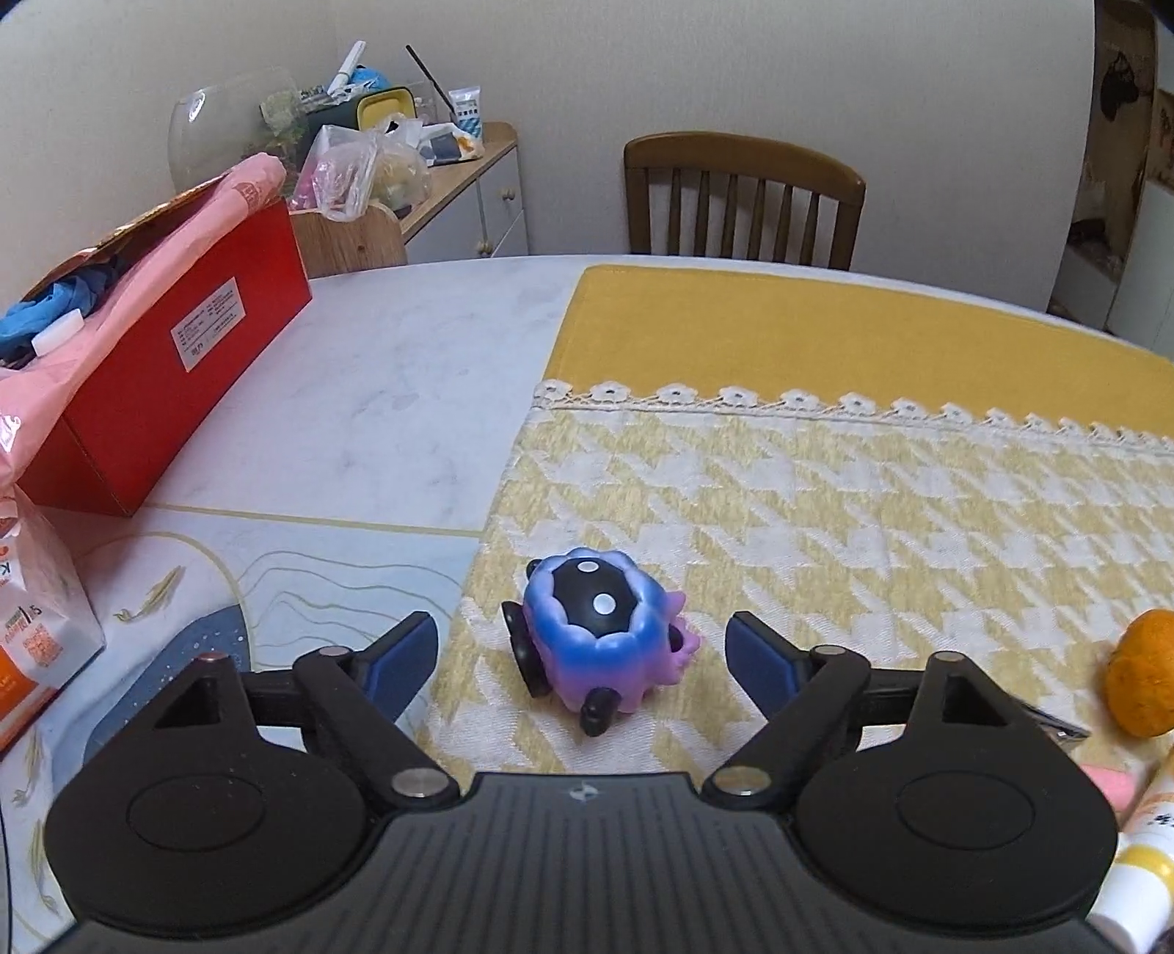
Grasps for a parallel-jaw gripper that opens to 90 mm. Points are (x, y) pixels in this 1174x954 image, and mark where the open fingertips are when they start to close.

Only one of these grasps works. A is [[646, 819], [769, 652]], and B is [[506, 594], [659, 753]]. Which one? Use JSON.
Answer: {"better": "B", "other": "misses"}

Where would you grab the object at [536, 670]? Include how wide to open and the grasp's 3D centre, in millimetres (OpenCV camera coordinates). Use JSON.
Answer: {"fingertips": [[522, 567], [682, 754]], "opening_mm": 90, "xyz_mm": [4, 54, 175]}

